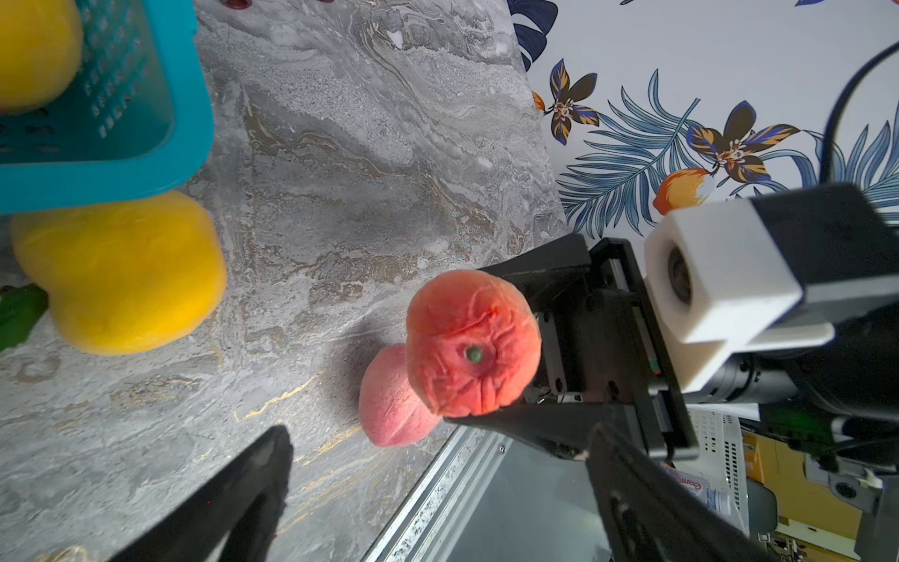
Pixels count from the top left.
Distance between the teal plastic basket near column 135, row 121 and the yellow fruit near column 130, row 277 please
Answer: 6.9 cm
